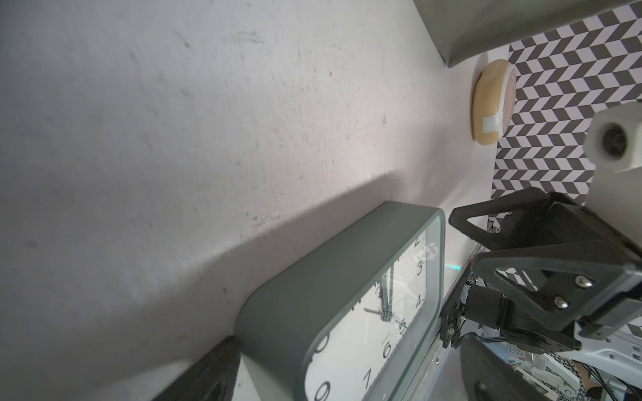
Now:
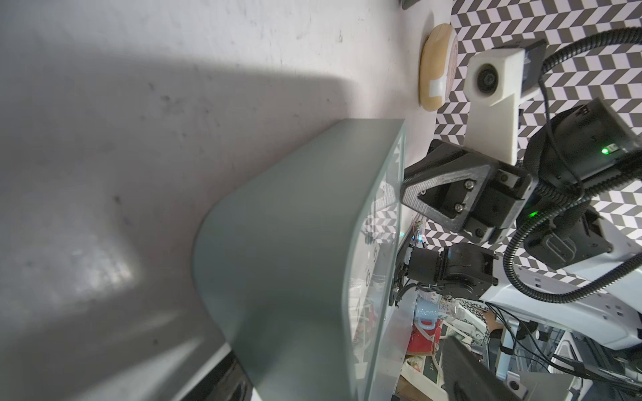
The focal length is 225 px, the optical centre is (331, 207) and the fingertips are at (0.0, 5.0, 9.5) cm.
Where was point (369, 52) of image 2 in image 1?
[413, 117]
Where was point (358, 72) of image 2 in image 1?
[402, 139]
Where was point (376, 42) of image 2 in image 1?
[420, 106]
